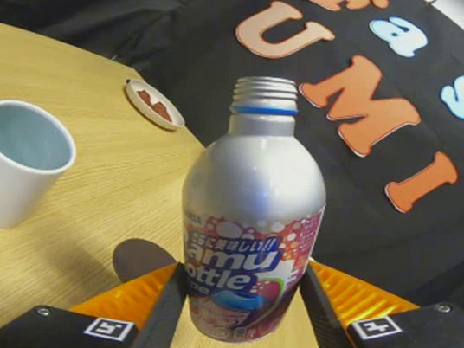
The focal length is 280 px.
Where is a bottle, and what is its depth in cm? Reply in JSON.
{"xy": [253, 209], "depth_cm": 10.4}
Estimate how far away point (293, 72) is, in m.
0.86
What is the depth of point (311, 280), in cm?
12.2
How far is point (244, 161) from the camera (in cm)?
10.9
